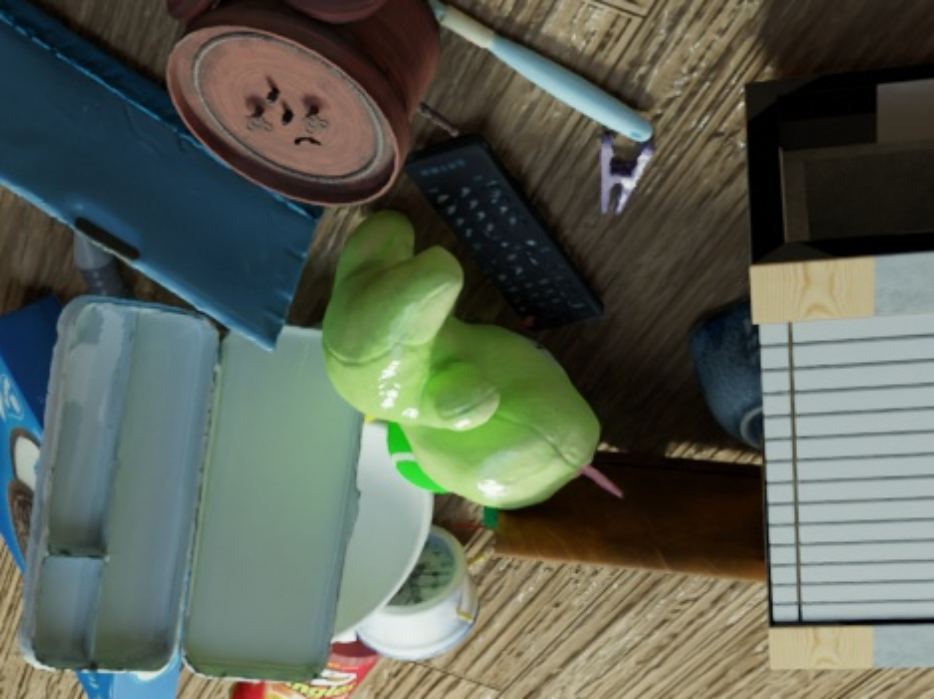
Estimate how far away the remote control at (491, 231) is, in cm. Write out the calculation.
Opposite edges: (433, 142), (568, 326)
Real size across the line of sight ~ 12.1 cm
Apparent size = sqrt((568 - 433)**2 + (326 - 142)**2) = 228 px
Focal length ~ 1830 px
Depth = focal length * real size / apparent size = 1830 * 12.1 / 228 = 97.1 cm
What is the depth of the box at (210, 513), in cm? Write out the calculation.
Opposite edges: (196, 313), (196, 672)
Real size across the line of sight ~ 19.9 cm
Apparent size = 672 - 313 = 359 px
Depth = focal length * real size / apparent size = 1830 * 19.9 / 359 = 101.4 cm
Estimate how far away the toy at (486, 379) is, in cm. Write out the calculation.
Opposite edges: (354, 228), (615, 494)
Real size across the line of sight ~ 20.2 cm
Apparent size = sqrt((615 - 354)**2 + (494 - 228)**2) = 373 px
Depth = focal length * real size / apparent size = 1830 * 20.2 / 373 = 99.1 cm
